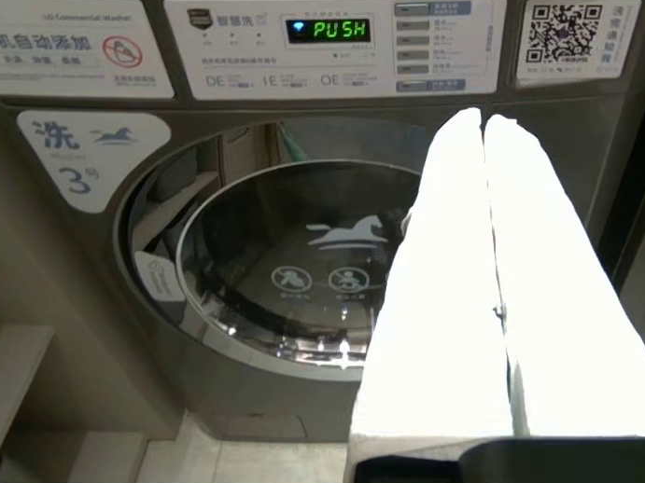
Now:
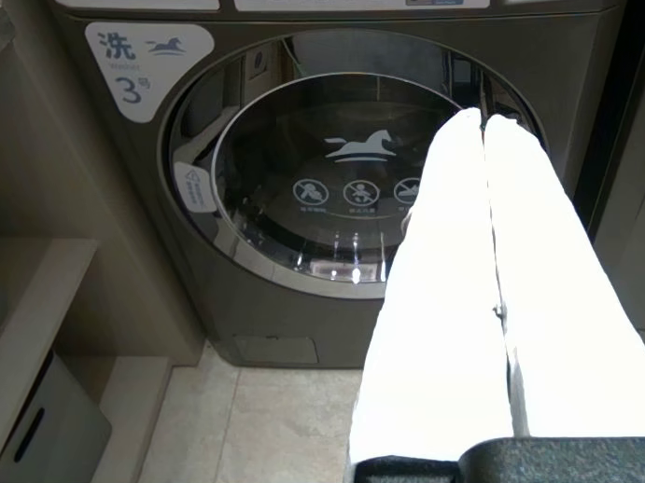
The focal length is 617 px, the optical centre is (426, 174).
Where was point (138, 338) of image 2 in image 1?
[107, 414]
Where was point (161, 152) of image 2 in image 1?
[118, 242]
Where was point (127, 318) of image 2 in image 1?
[94, 397]
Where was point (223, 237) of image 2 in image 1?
[191, 323]
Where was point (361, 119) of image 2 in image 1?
[347, 206]
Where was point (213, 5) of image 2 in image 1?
[166, 92]
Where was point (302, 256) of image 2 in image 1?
[284, 339]
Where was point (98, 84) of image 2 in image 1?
[38, 174]
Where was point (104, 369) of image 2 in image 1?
[70, 446]
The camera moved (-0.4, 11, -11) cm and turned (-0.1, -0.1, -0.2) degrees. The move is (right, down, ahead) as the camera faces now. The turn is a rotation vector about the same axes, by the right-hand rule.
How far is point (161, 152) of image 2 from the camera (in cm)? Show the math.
In image 1: (118, 242)
Lens distortion: small
Without the rotation = (118, 242) rotated by (0.1, 0.1, 0.2) degrees = (119, 240)
Shift in y = 240 − 152 = 88 px
Pixels from centre = 240 − 174 = 66 px
Depth = (focal length × move down − pixels from centre × move ahead) / shift = (617 × 11 − 66 × (-11)) / 88 = (6787 − (-726)) / 88 = 7513 / 88 = 85.4 cm
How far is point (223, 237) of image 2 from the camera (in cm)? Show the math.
In image 1: (191, 323)
Lens distortion: small
Without the rotation = (191, 323) rotated by (0.1, 0.1, 0.2) degrees = (192, 321)
Shift in y = 321 − 237 = 84 px
Pixels from centre = 321 − 174 = 147 px
Depth = (focal length × move down − pixels from centre × move ahead) / shift = (617 × 11 − 147 × (-11)) / 84 = (6787 − (-1617)) / 84 = 8404 / 84 = 100.0 cm
